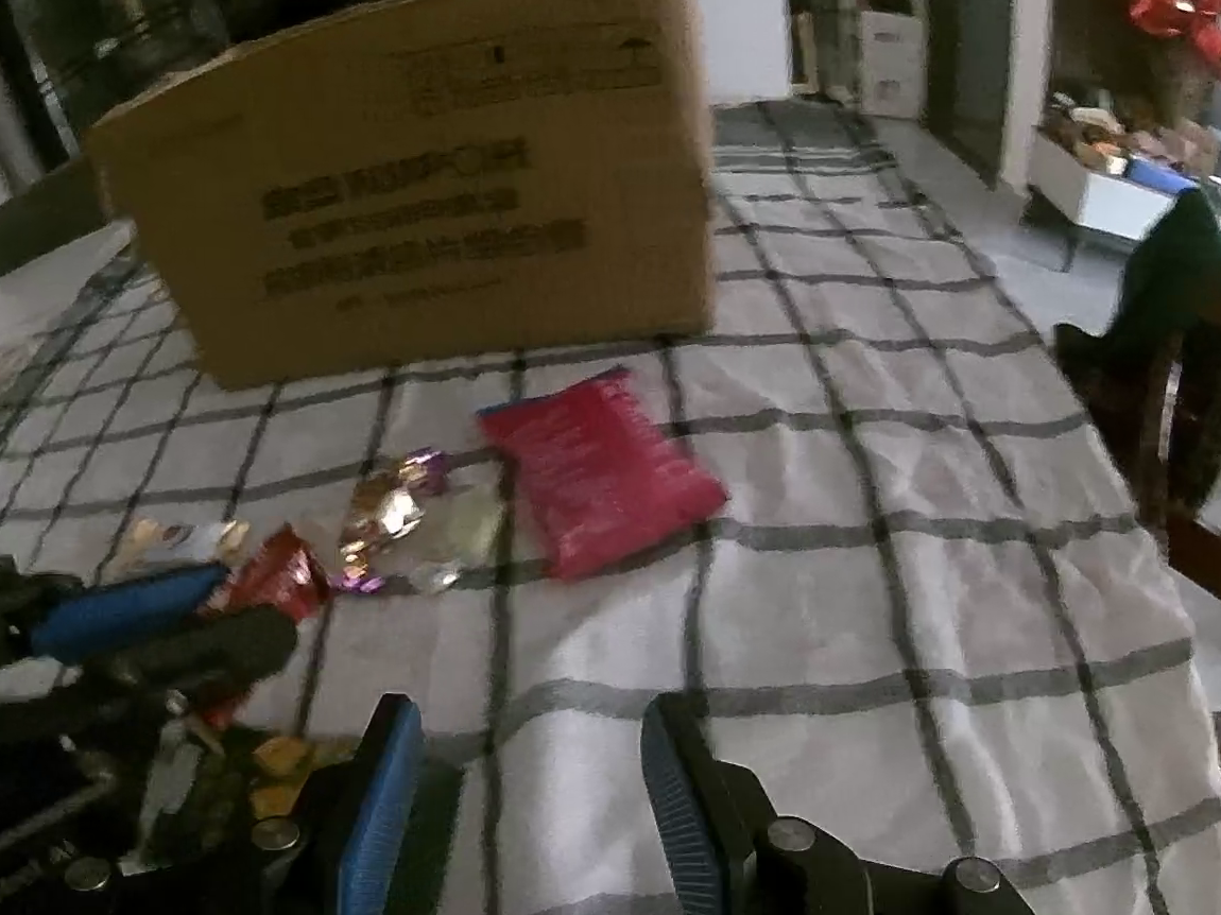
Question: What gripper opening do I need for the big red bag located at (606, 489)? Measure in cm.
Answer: 4.7 centimetres

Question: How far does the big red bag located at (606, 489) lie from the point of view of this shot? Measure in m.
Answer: 0.189 metres

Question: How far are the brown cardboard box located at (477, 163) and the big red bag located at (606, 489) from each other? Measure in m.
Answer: 0.120 metres

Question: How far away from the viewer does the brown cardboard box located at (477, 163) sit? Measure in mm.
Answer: 196 millimetres

